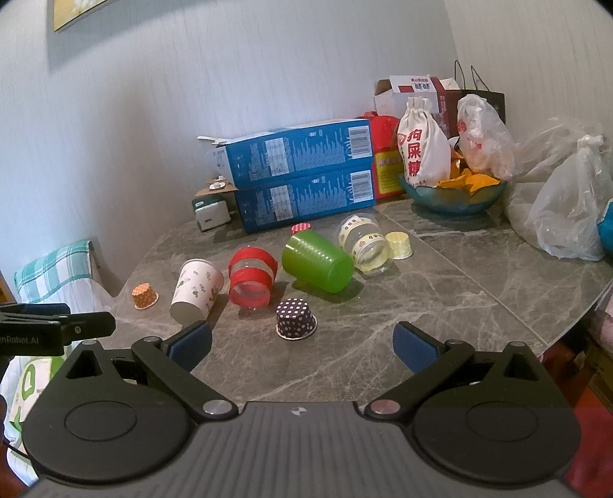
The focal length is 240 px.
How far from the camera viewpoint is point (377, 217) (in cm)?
53.3

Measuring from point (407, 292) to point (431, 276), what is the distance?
0.049 metres

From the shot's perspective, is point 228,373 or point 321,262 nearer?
point 228,373

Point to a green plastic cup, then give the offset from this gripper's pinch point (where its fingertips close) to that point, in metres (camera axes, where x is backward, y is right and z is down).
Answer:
[317,262], offset (-0.202, 0.009, -0.024)

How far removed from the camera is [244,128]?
2.246ft

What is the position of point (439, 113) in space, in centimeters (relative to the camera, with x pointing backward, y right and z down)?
(-61.2, 40.2, -43.5)

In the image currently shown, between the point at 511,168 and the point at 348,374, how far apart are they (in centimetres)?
44.3

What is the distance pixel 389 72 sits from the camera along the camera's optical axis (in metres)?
0.665

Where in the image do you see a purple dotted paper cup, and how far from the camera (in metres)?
[296,319], 0.278 metres

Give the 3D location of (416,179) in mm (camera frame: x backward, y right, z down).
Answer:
(-446, 210, -145)

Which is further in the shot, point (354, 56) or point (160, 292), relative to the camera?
point (354, 56)

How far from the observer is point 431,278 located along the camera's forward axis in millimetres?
322

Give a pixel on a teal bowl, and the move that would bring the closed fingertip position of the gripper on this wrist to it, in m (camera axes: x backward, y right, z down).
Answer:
(456, 197), offset (-0.280, 0.277, -0.142)

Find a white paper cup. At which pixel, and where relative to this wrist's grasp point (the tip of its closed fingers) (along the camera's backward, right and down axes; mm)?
(196,290), offset (-193, -159, 15)

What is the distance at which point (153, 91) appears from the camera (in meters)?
0.548

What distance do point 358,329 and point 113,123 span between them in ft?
2.967

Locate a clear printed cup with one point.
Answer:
(364, 243)

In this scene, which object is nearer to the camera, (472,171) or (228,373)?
(228,373)

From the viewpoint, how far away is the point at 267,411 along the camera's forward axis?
0.056 metres

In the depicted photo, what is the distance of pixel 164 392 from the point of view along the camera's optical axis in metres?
0.062

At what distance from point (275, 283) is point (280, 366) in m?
0.163

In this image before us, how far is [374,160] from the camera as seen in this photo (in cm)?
55.9
